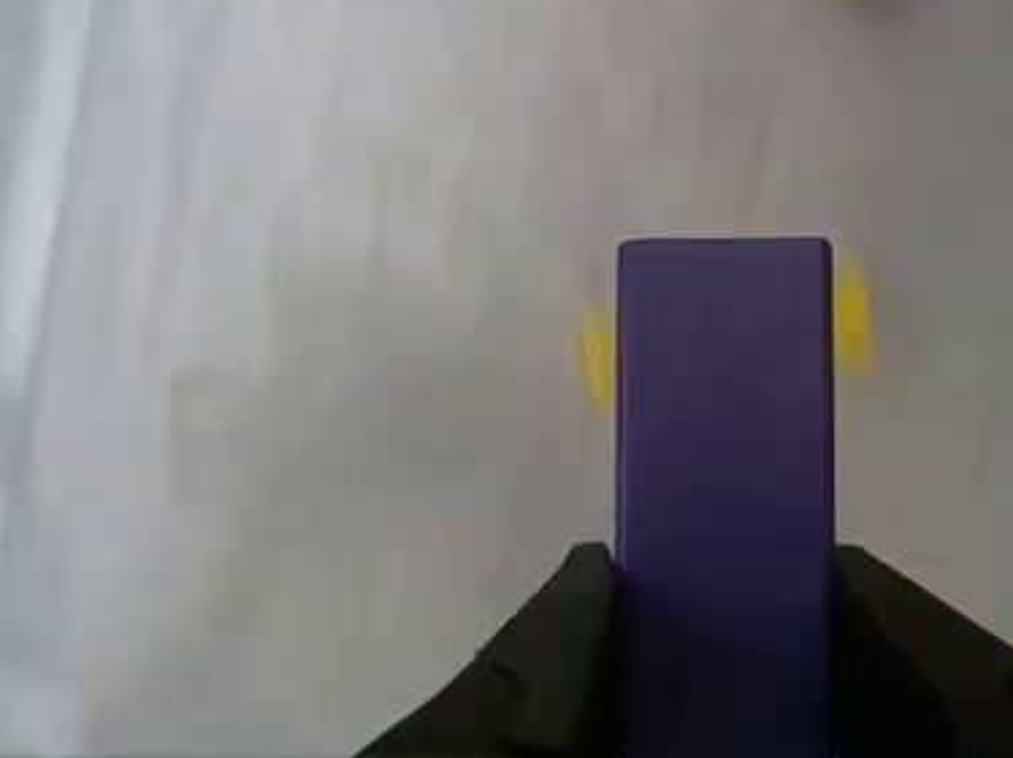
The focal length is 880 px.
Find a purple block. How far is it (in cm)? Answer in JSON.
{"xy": [721, 299], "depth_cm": 9.5}
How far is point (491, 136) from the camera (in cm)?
21.1
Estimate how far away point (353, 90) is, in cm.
20.0
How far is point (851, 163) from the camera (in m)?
0.24
